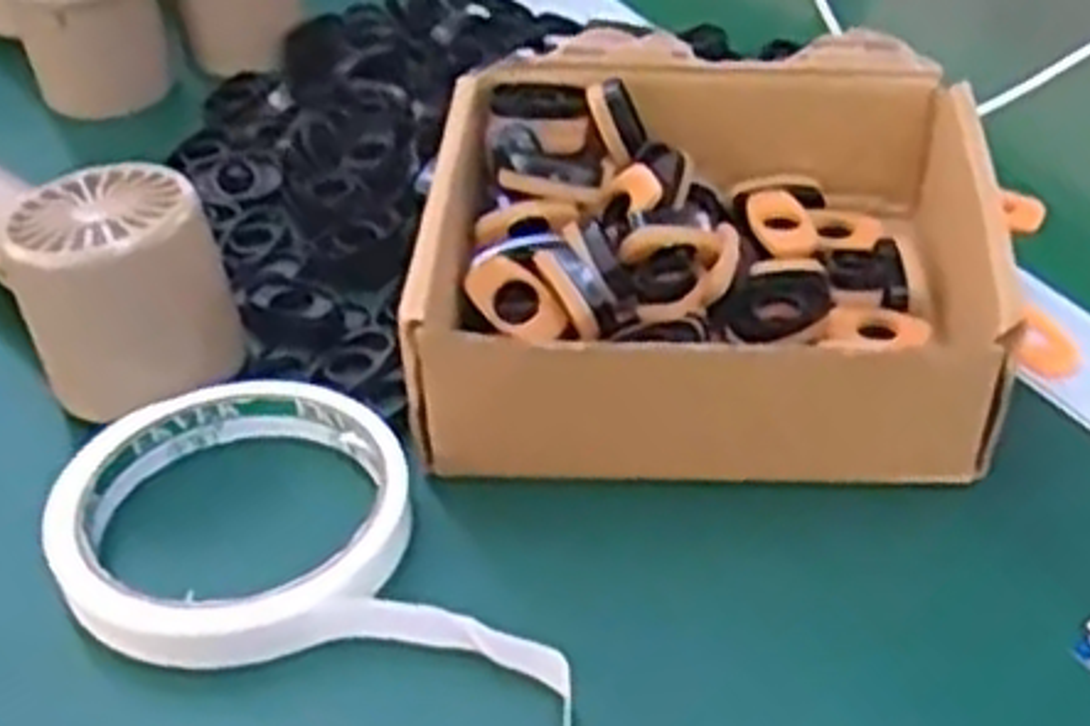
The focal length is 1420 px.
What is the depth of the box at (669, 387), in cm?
43.9
